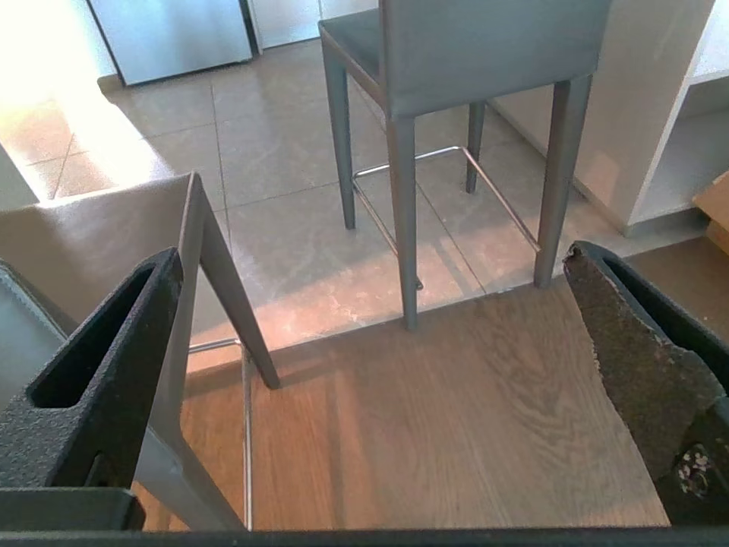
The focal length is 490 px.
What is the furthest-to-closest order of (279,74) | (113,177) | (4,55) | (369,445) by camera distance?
(4,55)
(279,74)
(113,177)
(369,445)

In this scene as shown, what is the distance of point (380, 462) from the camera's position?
36.70 inches

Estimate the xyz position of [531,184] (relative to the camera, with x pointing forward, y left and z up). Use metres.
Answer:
(1.479, -0.497, 0.262)

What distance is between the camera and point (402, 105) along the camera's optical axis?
0.761 metres

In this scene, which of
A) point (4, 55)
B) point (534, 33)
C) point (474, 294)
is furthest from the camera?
point (4, 55)

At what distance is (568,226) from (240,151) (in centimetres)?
111.8

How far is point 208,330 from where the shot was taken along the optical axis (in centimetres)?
118.2

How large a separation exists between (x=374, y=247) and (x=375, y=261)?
55 mm

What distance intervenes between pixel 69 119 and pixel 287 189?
3.945 ft

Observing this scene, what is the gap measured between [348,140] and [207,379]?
658 millimetres

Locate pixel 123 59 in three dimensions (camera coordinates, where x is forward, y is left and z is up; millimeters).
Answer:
(2110, 1075, 952)

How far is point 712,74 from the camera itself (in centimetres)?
93.6

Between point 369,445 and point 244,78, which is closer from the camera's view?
point 369,445

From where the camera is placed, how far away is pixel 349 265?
1304 mm

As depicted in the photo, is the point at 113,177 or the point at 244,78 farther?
the point at 244,78

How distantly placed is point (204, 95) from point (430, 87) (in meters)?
1.602

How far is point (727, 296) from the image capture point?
1140mm

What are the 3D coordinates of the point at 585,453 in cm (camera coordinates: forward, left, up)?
(91.2, -40.6, -33.4)

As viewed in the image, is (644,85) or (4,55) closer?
(644,85)

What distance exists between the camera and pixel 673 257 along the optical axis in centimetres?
123.1

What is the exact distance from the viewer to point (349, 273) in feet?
4.206

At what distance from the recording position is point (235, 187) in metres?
1.587

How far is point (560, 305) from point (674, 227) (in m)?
0.427
